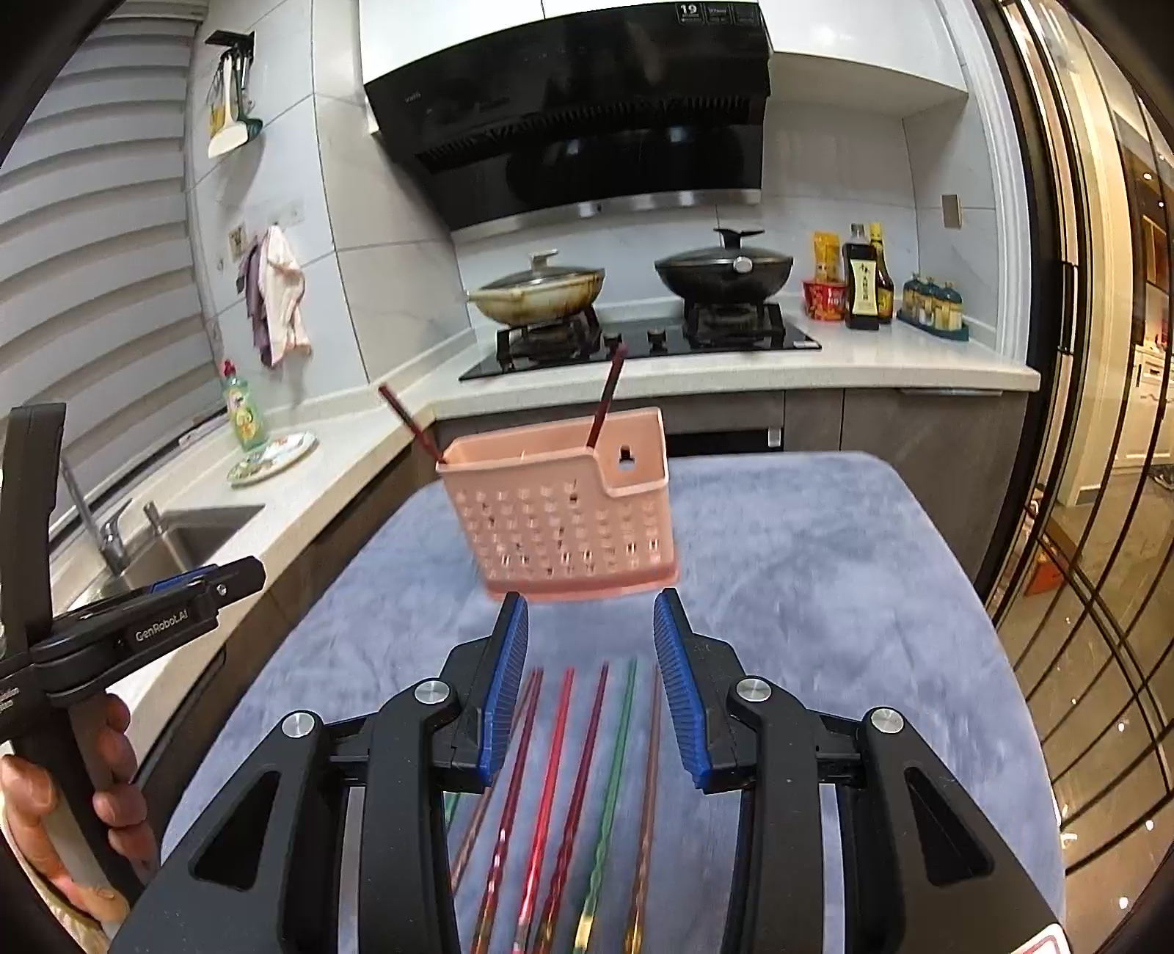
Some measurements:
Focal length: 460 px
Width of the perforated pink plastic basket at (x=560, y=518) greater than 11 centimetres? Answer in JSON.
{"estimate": true}
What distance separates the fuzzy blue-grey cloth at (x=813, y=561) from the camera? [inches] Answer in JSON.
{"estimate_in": 15.1}
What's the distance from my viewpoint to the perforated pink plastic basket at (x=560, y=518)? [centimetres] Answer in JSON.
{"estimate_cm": 36.9}
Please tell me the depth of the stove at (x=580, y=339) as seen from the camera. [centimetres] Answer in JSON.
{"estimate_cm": 99.5}
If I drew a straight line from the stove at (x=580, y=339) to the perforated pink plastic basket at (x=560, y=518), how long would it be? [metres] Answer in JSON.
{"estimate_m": 0.727}
